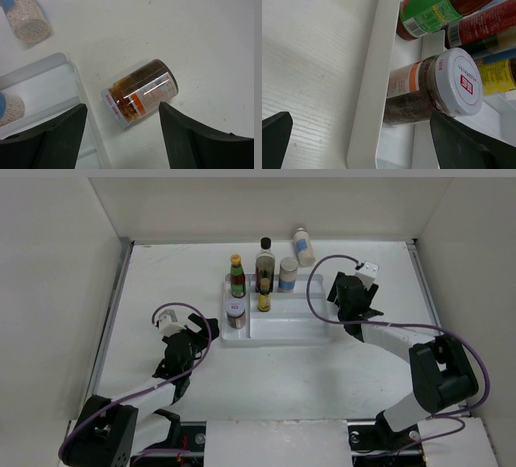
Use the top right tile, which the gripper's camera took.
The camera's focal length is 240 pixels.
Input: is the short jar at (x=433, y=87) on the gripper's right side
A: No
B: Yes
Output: B
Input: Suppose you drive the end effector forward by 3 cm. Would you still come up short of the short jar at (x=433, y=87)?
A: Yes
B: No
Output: A
